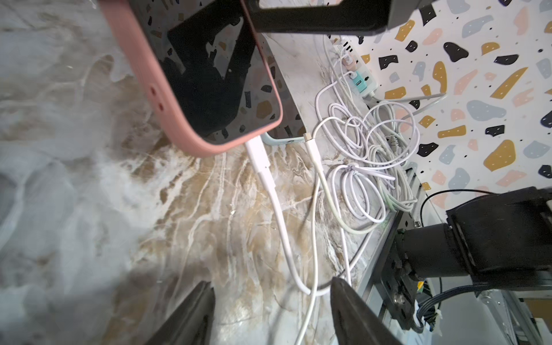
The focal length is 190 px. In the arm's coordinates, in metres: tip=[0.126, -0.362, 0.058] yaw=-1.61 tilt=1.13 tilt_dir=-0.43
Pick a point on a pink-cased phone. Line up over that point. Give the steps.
Pink-cased phone: pixel (127, 31)
Going straight down, the gripper lands at: (229, 291)
Error right in the picture ≈ -0.081 m
Error up in the picture ≈ 0.054 m
Picture right, in the arm's axes = (cos(yaw), sin(yaw)) = (cos(-1.61), sin(-1.61)) = (-0.039, -0.999)
Picture up, in the arm's axes = (-sin(yaw), cos(yaw)) = (0.999, -0.039)
Move = error right · picture right + error up · picture up = -0.081 · (-0.039, -0.999) + 0.054 · (0.999, -0.039) = (0.057, 0.079) m
Goal = tip + move = (0.126, -0.362) + (0.057, 0.079) = (0.183, -0.283) m
Length of the move = √(0.057² + 0.079²) = 0.097 m
Already lined up (within 0.02 m)? 0.097 ≥ 0.02, so no
